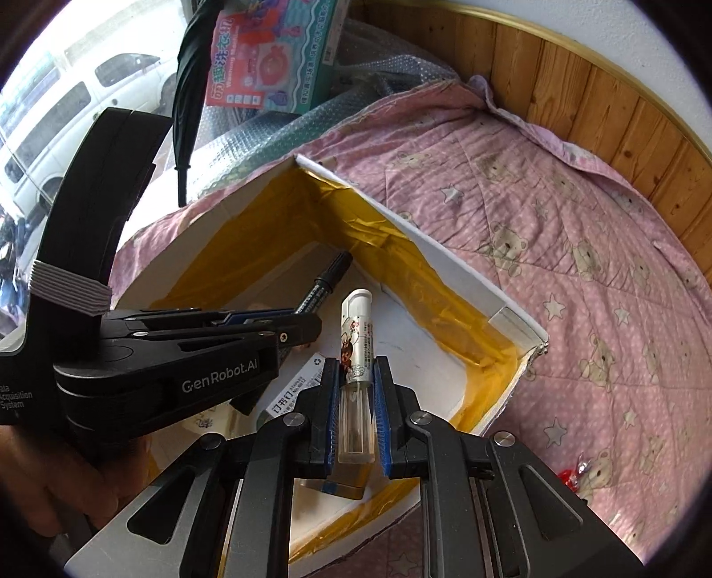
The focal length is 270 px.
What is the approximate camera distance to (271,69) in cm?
37.9

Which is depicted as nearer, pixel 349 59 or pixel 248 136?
pixel 349 59

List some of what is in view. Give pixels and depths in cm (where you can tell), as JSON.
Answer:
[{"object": "box", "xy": [450, 261], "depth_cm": 14.3}, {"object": "window", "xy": [67, 102]}, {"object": "tube", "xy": [356, 351], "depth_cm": 11.8}, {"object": "bed", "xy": [556, 222], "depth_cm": 26.9}]

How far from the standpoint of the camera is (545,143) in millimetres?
326

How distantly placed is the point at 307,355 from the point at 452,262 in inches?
6.28

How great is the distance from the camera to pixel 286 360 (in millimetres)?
246

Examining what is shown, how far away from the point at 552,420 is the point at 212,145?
0.717 m

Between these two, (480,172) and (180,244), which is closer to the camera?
(180,244)

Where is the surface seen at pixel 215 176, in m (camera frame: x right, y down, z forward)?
(-0.238, -0.204, 0.401)

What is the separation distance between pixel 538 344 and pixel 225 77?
686mm

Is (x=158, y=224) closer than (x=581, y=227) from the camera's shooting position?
No

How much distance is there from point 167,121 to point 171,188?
477mm

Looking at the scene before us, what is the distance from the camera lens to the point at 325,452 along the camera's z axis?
6.9cm

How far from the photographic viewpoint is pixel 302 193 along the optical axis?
0.229 metres

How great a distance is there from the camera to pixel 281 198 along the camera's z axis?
0.220 m

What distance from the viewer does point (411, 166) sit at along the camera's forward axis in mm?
316

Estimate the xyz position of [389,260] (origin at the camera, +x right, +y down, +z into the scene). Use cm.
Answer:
(2.7, -2.6, 20.4)

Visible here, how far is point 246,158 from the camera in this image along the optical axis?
0.383 meters
